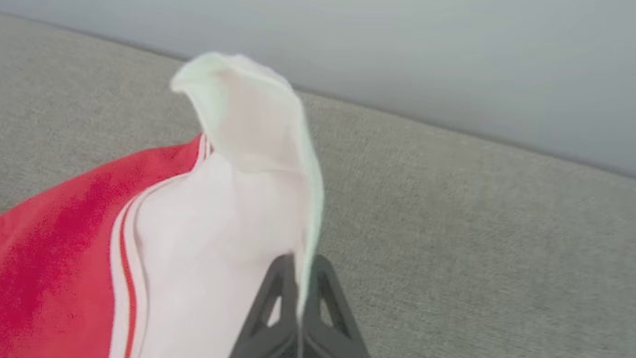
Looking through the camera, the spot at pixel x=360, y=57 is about 402 millimetres away.
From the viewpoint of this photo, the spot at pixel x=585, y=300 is 217 millimetres away.
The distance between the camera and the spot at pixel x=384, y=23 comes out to 358 millimetres.
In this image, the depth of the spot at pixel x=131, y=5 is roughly 424 millimetres.
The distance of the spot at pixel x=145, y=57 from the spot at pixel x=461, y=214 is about 216 millimetres.
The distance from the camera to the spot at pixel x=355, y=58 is 406 millimetres.
